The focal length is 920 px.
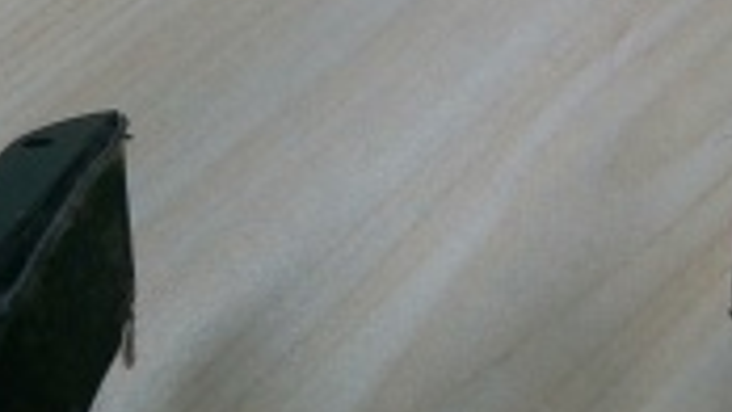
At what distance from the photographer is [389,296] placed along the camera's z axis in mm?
129

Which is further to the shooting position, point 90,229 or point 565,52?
point 565,52

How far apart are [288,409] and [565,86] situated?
0.065 m

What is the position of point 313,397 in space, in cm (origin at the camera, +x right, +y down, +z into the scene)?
(-0.7, 2.5, 12.4)

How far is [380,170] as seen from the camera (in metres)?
0.137

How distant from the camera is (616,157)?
0.452ft

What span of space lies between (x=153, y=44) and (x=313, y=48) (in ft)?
0.085

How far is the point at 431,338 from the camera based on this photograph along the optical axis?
0.415ft

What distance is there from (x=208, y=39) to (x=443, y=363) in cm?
6.4

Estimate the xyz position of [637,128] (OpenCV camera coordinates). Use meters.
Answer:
(0.042, -0.012, 0.140)

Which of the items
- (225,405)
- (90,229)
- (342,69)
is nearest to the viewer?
(90,229)

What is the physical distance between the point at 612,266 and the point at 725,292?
1.6 cm

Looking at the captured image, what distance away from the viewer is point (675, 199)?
5.31 inches

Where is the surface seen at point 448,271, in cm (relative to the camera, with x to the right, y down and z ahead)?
(1.2, 0.9, 13.1)

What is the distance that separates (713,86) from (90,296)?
10.1 cm

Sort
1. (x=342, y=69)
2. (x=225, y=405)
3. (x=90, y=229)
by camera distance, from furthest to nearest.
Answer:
(x=342, y=69) > (x=225, y=405) > (x=90, y=229)

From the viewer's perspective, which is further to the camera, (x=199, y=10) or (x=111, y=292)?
(x=199, y=10)

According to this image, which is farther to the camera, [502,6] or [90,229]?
[502,6]

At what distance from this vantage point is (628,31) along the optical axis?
0.147 metres

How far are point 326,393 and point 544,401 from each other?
0.029m

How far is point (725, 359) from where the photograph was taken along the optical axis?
0.411 ft

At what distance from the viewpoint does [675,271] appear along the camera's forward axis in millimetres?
130

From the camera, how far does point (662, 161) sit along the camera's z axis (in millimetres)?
138
